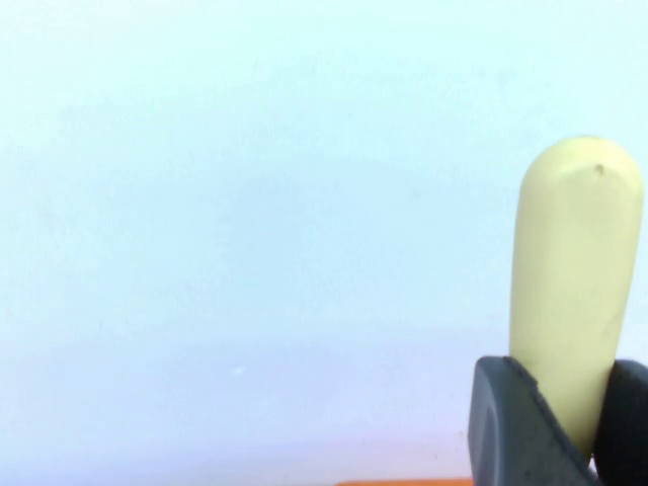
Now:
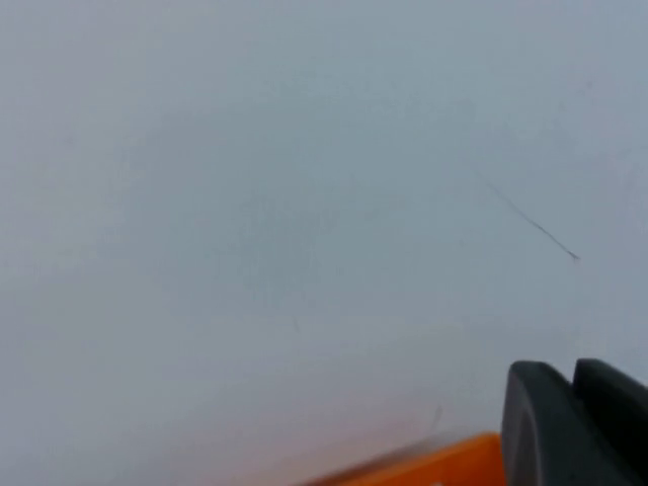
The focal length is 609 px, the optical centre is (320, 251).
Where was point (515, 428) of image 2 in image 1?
on the gripper
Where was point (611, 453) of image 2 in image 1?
on the gripper
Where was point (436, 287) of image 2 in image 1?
out of view
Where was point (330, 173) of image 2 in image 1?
out of view
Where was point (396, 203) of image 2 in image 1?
out of view
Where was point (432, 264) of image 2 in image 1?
out of view
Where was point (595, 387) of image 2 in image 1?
on the gripper
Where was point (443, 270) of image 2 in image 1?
out of view
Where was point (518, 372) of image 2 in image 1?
on the gripper
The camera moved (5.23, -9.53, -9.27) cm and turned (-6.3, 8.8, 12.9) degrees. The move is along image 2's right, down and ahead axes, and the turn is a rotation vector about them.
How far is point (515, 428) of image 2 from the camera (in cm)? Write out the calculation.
Match in image 1: it moves with the camera, so can't triangulate
Estimated depth: about 10.3 cm
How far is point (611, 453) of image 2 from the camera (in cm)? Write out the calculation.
Match in image 1: it moves with the camera, so can't triangulate
Estimated depth: about 7.9 cm
